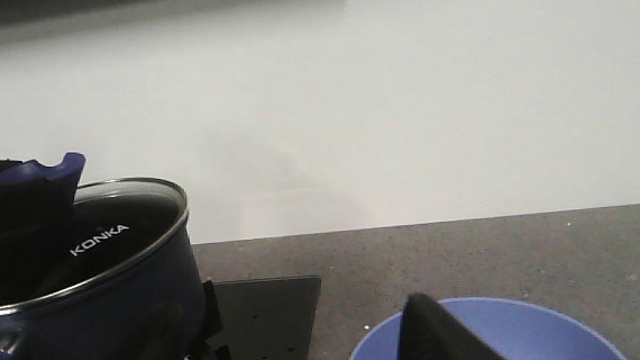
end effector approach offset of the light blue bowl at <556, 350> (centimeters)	17.5
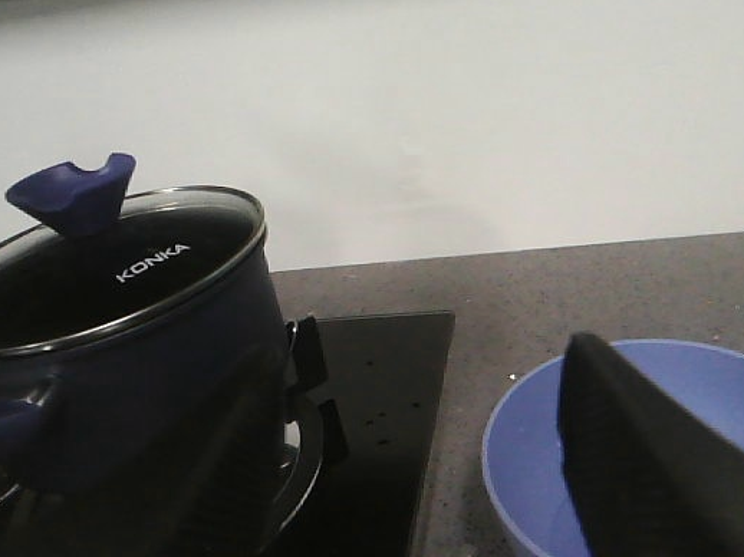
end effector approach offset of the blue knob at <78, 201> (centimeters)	22.0
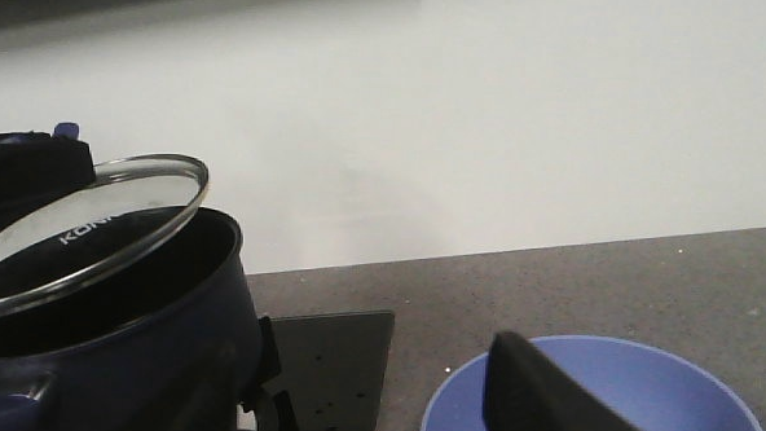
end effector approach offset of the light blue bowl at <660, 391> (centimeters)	17.8
